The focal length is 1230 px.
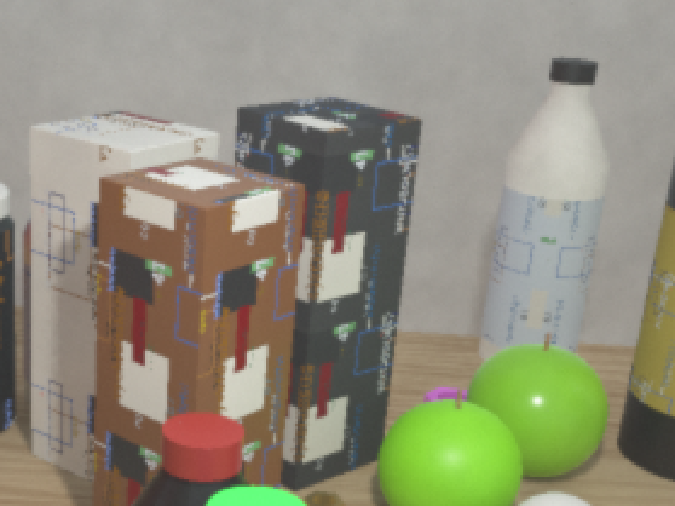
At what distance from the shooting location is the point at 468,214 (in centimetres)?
128.1

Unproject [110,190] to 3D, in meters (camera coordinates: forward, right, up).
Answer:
(0.545, -0.101, 0.028)

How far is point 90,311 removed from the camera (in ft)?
2.083

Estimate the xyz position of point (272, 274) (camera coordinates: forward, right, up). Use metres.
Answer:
(0.561, -0.030, -0.010)

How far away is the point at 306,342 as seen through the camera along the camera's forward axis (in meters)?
0.650

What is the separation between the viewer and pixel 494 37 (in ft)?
4.034

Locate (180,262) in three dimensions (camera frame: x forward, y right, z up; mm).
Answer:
(527, -68, -4)

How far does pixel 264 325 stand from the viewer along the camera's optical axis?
566mm

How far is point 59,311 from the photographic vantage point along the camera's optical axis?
64.9 centimetres

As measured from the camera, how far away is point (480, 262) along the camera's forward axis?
1.297m

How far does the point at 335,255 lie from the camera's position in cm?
64.6

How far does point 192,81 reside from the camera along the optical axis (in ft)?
4.019
